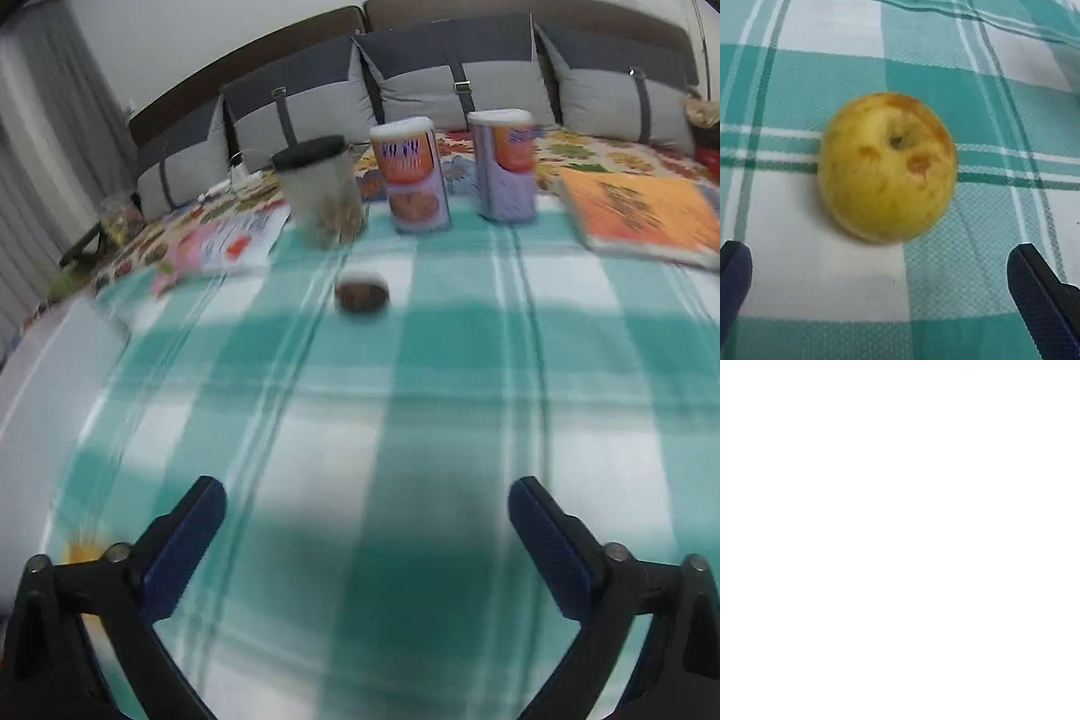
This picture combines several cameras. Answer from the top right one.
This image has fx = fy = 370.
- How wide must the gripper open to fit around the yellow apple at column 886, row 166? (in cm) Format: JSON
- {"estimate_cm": 6.1}
